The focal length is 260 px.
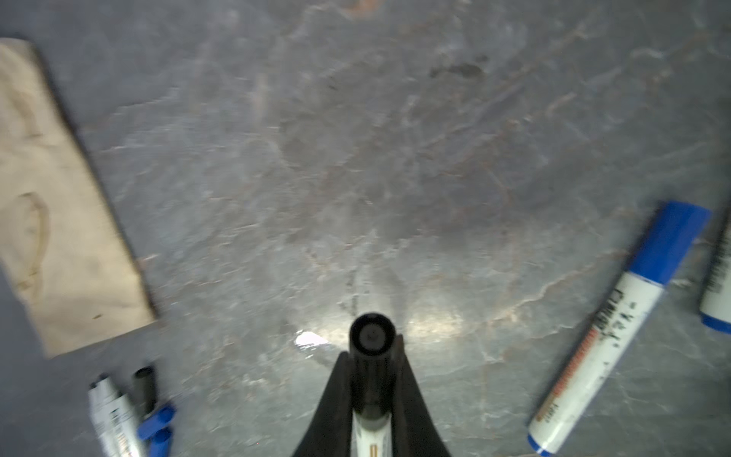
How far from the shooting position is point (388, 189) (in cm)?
14.7

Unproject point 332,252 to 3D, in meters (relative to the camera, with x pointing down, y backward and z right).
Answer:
(0.019, -0.161, -0.023)

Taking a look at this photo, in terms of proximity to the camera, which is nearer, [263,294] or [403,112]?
[403,112]

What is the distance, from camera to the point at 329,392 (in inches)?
2.78

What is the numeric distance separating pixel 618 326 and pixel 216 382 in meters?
0.264

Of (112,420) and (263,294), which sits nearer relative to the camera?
(263,294)

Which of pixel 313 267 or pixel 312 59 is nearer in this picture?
pixel 312 59

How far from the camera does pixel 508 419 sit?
0.151 meters

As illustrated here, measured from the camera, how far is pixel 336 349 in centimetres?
17.3

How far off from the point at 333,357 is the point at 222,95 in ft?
0.575

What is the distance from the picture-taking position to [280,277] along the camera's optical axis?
0.174m

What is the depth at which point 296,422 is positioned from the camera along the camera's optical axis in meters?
0.191

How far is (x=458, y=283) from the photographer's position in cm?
14.6

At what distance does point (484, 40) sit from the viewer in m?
0.124

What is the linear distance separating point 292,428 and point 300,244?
13.6 cm

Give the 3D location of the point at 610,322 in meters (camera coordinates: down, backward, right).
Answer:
(0.046, -0.121, 0.113)

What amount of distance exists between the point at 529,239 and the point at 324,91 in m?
0.135

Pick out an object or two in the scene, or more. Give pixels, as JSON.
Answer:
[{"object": "black-capped pen", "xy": [371, 431]}]
